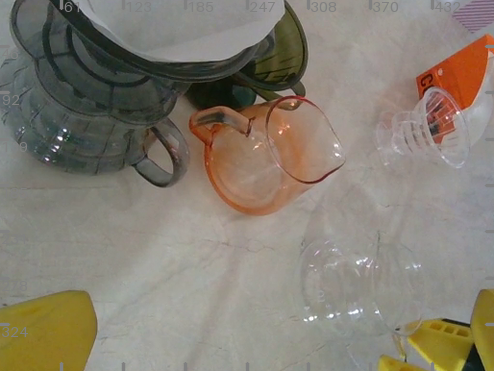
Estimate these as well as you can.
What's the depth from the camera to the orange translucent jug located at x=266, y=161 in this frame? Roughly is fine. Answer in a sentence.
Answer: In this image, the depth of the orange translucent jug located at x=266, y=161 is roughly 296 mm.
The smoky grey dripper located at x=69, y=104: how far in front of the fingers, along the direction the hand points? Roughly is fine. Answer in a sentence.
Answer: Along the gripper's pointing direction, the smoky grey dripper located at x=69, y=104 lies ahead of the fingertips by 121 mm.
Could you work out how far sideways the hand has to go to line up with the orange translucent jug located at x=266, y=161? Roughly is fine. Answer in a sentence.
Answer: The side offset from the fingertips to the orange translucent jug located at x=266, y=161 works out to 10 mm left.
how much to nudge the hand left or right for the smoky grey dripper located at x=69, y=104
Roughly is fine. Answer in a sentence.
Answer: Measured left/right from the fingertips, the smoky grey dripper located at x=69, y=104 sits 109 mm left.
